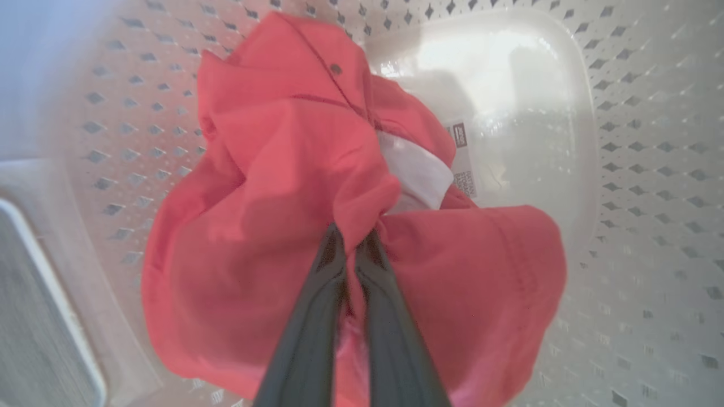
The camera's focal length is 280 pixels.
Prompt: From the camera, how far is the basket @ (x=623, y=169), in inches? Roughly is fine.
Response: 5 in

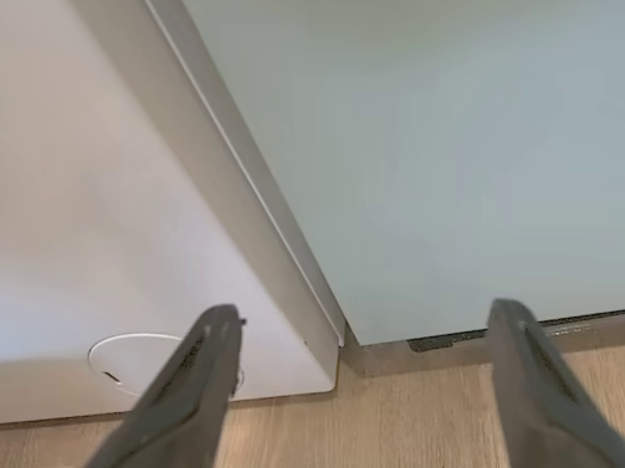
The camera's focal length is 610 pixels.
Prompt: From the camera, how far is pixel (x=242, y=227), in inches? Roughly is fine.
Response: 13 in

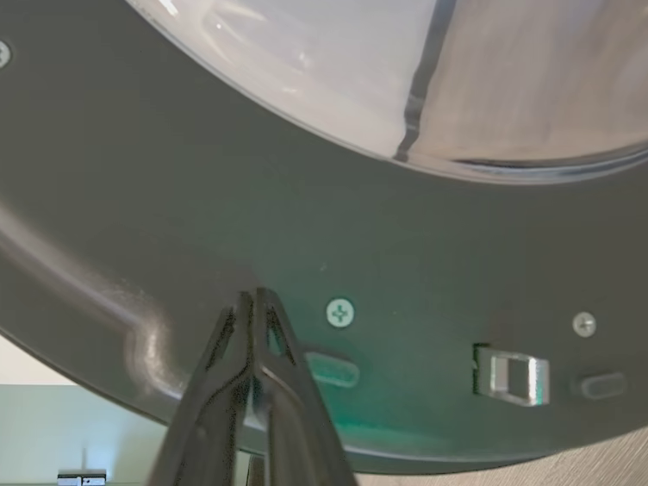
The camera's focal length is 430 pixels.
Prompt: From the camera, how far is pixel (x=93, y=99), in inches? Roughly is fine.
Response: 4 in

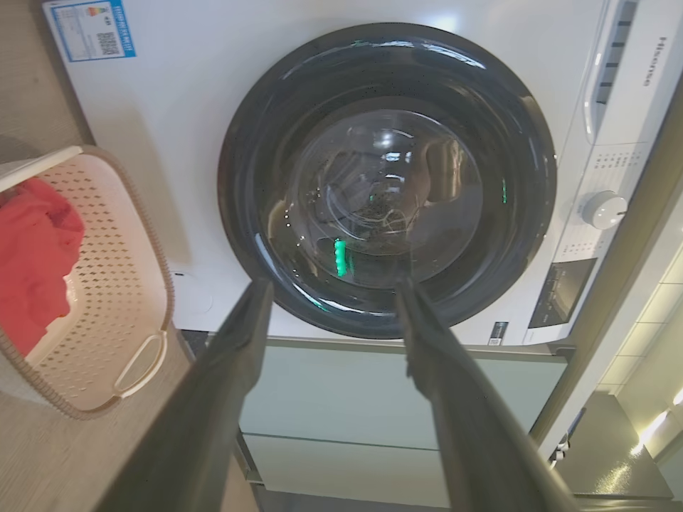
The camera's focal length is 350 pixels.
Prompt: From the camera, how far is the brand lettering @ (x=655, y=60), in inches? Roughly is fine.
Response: 15 in

